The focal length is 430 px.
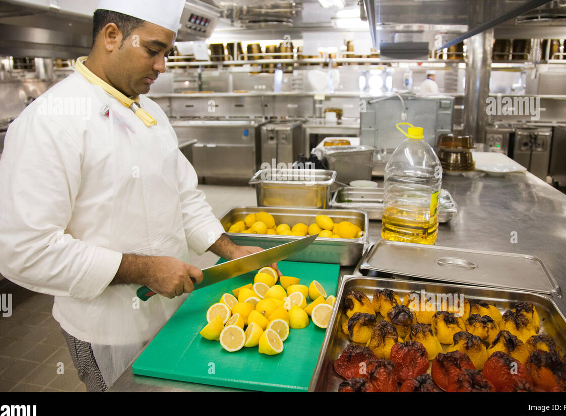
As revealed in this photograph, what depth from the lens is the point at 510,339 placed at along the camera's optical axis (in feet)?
3.36

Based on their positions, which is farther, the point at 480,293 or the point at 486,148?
the point at 486,148

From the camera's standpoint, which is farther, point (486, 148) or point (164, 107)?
point (164, 107)

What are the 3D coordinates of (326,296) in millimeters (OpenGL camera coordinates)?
(148, -303, -1465)

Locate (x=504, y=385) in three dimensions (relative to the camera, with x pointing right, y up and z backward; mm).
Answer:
(469, -376, -908)

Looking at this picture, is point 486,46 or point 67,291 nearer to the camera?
point 67,291

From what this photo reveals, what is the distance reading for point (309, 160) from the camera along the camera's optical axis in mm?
2814

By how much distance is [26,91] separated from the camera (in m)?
7.32

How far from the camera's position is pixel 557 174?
264 inches

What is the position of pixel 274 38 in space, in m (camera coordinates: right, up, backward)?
(-0.17, 3.31, -8.22)

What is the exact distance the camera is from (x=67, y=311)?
1.46 m

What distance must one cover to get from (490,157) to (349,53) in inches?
177

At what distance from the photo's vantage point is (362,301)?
1222 millimetres

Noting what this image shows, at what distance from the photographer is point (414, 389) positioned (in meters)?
0.89

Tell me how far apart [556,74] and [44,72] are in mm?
9131

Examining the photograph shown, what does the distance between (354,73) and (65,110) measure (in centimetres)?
726

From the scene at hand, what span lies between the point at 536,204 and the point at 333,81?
593cm

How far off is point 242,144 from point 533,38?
17.0 ft

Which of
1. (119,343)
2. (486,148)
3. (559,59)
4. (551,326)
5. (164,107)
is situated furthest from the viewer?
(164,107)

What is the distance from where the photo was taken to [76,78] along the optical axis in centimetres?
137

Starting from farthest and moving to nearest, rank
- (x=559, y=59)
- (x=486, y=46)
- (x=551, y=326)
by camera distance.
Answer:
(x=559, y=59) → (x=486, y=46) → (x=551, y=326)

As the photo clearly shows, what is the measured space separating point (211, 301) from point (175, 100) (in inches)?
304

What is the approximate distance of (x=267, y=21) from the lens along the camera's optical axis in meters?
6.95
